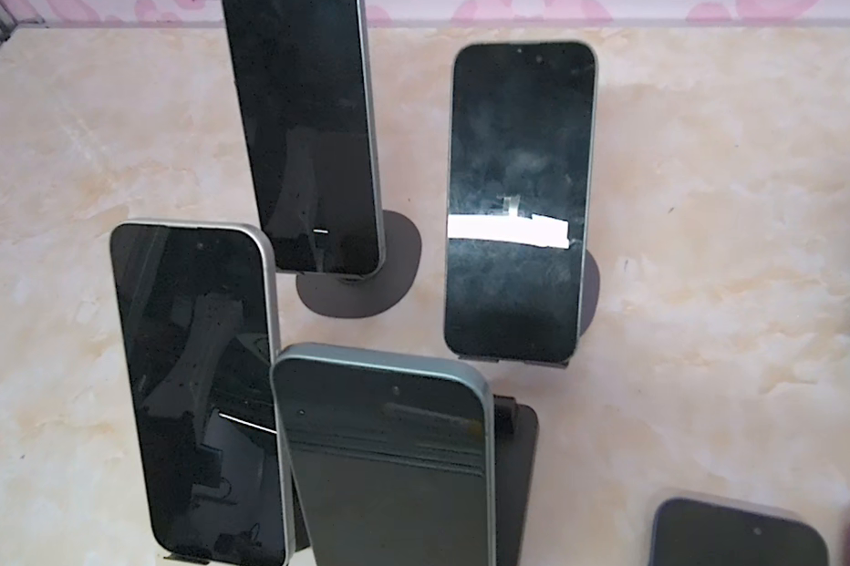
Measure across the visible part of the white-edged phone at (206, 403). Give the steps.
Actual span: about 14.3 cm
Endpoints: (186, 225), (224, 563)
Span in the image = sqrt((224 - 186)^2 + (563 - 225)^2) = 340 px
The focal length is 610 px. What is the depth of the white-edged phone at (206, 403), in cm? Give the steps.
Distance = focal length * actual span / span in the image = 610 * 14.3 / 340 = 25.7 cm
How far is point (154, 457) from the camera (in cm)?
27.5
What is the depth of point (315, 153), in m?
0.313
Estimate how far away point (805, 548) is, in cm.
26.5
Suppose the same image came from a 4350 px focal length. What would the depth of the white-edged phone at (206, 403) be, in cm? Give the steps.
Distance = focal length * actual span / span in the image = 4350 * 14.3 / 340 = 183.0 cm
